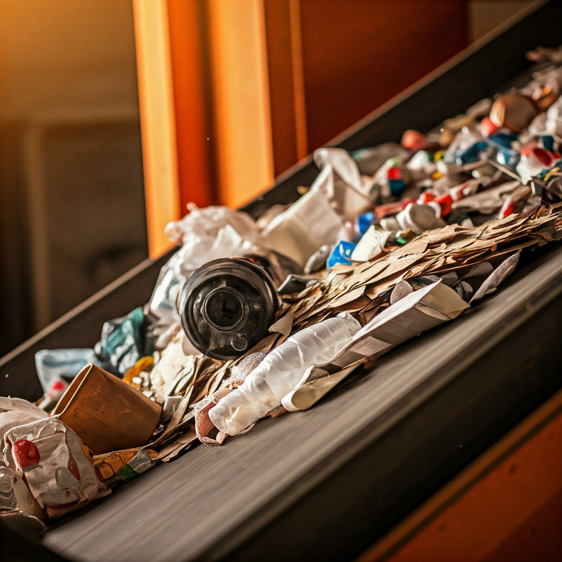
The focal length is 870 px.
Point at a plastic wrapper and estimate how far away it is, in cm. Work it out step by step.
Position in the image: (281, 373)
Opposite edges: (215, 426), (350, 315)
Span in pixels = √((350 - 215)² + (426 - 315)²) = 175 px
Physical span ≈ 16.8 cm
Distance = focal length × physical span / span in pixels = 870 × 16.8 / 175 = 83.5 cm
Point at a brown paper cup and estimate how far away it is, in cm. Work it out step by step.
Position in the image: (107, 411)
Opposite edges: (64, 393), (151, 431)
Span in pixels = √((151 - 64)² + (431 - 393)²) = 95 px
Physical span ≈ 9.9 cm
Distance = focal length × physical span / span in pixels = 870 × 9.9 / 95 = 90.7 cm
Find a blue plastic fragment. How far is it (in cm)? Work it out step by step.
Position in the image: (121, 343)
Opposite edges: (106, 370), (141, 308)
Span in pixels = √((141 - 106)² + (370 - 308)²) = 71 px
Physical span ≈ 9.3 cm
Distance = focal length × physical span / span in pixels = 870 × 9.3 / 71 = 114.0 cm
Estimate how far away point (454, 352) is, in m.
0.733
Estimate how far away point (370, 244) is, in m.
1.017
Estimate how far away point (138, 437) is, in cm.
90.5
